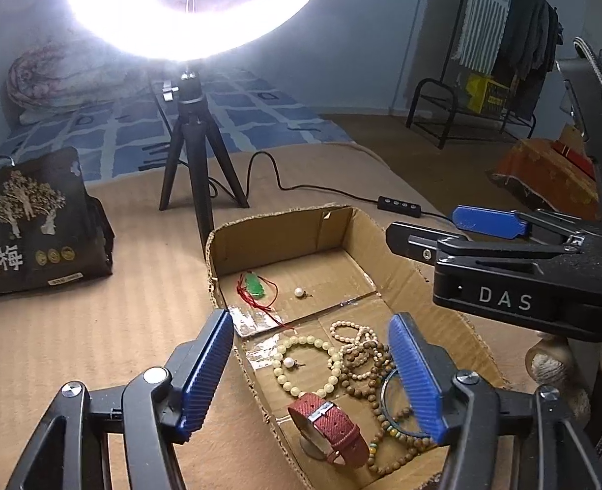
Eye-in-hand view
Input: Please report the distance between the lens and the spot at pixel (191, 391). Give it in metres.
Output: 0.077 metres
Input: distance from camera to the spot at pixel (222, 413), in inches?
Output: 8.2 inches
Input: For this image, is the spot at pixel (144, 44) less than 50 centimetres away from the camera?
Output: yes
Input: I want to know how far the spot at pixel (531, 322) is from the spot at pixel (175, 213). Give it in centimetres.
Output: 40.0 centimetres
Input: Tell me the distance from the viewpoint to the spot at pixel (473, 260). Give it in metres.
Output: 0.102 metres
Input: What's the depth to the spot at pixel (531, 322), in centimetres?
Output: 8.0 centimetres
